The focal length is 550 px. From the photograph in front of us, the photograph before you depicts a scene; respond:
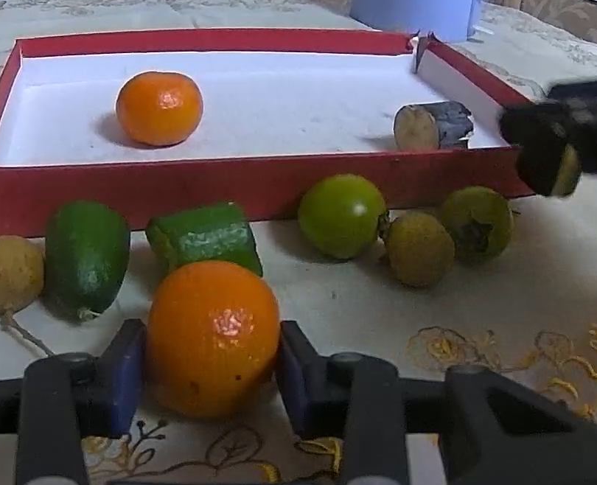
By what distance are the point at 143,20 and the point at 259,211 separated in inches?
14.26

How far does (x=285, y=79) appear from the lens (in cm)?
38.5

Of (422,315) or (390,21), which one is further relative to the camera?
(390,21)

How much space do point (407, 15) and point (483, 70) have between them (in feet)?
0.777

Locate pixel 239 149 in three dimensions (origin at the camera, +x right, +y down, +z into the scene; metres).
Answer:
(-0.031, -0.049, 0.290)

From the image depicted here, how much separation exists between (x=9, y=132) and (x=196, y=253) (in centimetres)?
16.2

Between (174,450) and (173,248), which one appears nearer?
(174,450)

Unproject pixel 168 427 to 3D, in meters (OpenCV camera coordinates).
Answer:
(-0.035, 0.053, 0.146)

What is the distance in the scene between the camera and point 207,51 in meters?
0.369

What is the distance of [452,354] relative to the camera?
18.6 cm

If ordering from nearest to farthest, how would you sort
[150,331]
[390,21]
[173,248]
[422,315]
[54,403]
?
[54,403]
[150,331]
[173,248]
[422,315]
[390,21]

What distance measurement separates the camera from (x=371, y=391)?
93mm

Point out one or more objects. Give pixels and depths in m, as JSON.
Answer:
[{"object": "red tray", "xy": [200, 183], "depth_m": 0.214}, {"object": "orange", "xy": [213, 347], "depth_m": 0.126}]

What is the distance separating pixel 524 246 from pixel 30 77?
0.320 meters

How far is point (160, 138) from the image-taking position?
0.271m

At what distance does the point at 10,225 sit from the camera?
7.85 inches

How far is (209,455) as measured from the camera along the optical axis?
13.9 centimetres

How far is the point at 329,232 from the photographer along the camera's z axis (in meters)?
0.214
